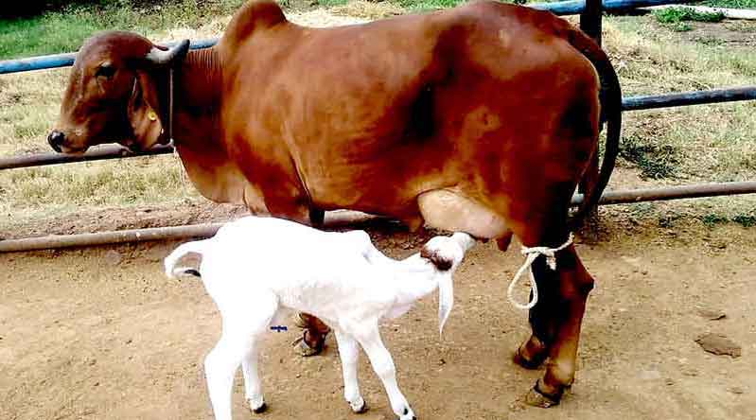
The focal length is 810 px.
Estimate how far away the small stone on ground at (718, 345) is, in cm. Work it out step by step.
Edge pixels: (695, 341), (741, 348)
True size ~ 21.2 cm
Apparent size = sqrt((741 - 695)**2 + (348 - 341)**2) = 47 px
Distance = focal length * true size / apparent size = 810 * 21.2 / 47 = 365.4 cm
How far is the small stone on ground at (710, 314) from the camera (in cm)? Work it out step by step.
Edge pixels: (698, 313), (726, 317)
True size ~ 13.8 cm
Apparent size = sqrt((726 - 698)**2 + (317 - 313)**2) = 28 px
Distance = focal length * true size / apparent size = 810 * 13.8 / 28 = 399.2 cm
